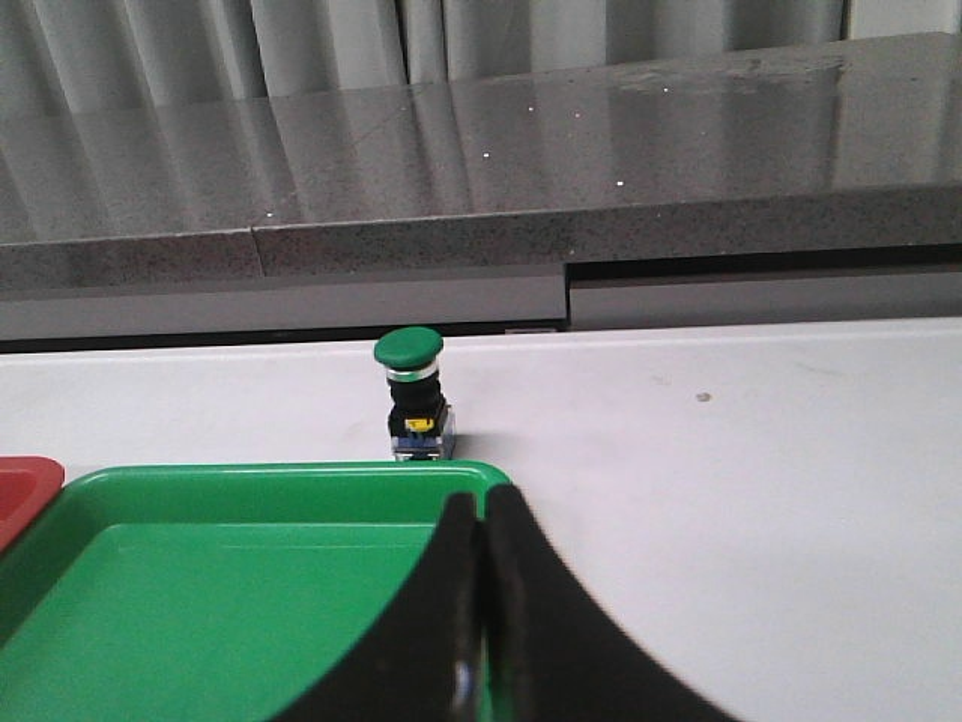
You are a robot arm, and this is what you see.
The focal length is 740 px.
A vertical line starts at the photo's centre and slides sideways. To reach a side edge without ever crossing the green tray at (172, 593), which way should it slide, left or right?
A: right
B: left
A: right
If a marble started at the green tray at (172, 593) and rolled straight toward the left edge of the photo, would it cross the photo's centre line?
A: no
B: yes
A: no
